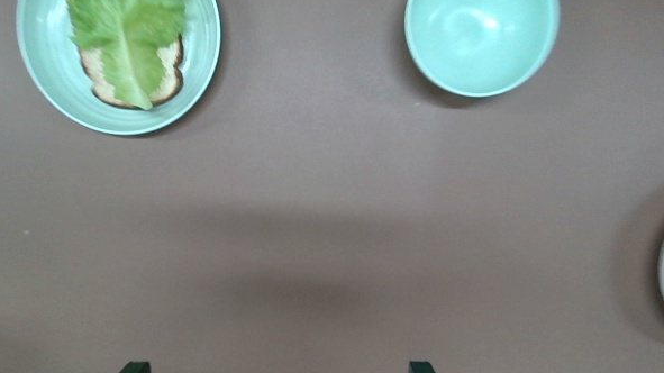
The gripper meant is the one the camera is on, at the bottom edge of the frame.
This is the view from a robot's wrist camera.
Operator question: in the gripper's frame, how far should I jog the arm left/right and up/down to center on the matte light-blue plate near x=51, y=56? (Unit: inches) Left: 9.9 in, up: 7.5 in
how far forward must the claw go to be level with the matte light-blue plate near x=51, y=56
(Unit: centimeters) 29.2 cm
